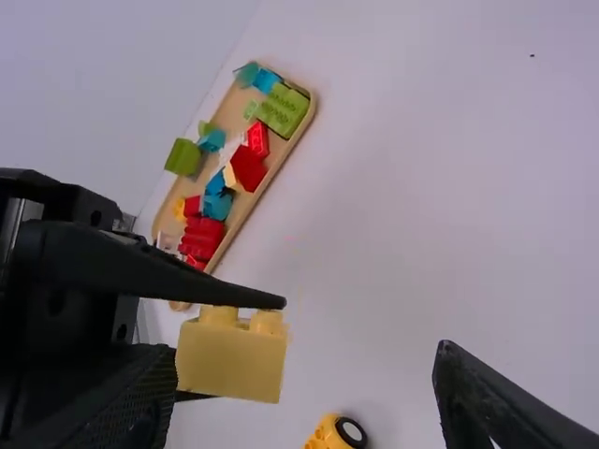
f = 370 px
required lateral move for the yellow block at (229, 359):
left
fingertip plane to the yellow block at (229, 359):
0.013 m
